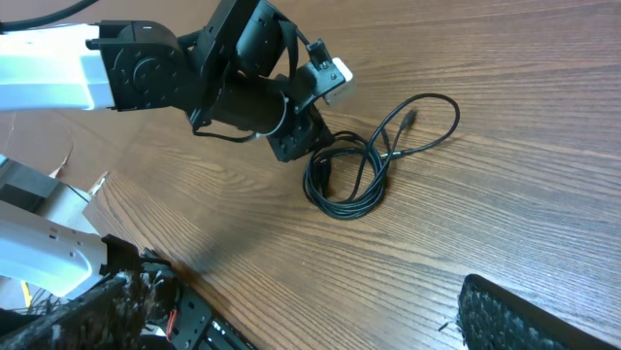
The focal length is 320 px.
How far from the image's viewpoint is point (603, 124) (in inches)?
13.20

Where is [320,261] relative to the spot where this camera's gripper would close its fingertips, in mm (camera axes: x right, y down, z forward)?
(18, 84, 332)

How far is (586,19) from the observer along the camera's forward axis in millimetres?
402

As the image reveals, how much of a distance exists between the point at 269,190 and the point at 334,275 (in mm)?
197

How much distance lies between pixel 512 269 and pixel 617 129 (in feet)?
0.607

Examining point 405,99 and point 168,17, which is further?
point 168,17

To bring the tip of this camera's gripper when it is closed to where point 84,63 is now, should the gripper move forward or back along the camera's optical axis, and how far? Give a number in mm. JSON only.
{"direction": "forward", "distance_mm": 142}

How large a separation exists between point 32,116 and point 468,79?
94.1cm

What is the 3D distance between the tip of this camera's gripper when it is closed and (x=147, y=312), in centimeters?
4.7

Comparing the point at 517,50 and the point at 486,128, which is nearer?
the point at 486,128

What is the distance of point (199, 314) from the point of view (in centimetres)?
45.5

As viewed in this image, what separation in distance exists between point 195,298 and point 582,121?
550 millimetres

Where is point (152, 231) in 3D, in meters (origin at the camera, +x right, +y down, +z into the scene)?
(-0.323, 0.122, 0.652)

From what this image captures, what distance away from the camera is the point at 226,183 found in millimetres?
608

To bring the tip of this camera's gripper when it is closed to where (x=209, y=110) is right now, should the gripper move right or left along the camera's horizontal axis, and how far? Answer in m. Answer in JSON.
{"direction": "left", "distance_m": 0.095}

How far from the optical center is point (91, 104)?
0.841ft

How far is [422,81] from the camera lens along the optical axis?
0.486 meters

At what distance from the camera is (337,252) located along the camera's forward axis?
1.376 feet

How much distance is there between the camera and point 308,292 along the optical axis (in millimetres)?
413

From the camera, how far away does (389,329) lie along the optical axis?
1.128ft

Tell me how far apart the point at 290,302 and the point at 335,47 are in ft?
1.619

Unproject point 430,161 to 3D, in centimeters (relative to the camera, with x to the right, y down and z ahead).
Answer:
(16.2, -1.5, 41.6)

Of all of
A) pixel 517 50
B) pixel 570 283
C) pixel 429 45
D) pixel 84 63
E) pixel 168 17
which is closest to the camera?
pixel 84 63

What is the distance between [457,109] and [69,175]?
0.941m

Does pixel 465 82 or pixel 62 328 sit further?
pixel 465 82

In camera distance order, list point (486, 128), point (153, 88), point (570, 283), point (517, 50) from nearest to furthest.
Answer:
point (153, 88)
point (570, 283)
point (486, 128)
point (517, 50)

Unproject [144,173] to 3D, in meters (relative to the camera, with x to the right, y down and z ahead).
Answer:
(-0.413, 0.001, 0.791)
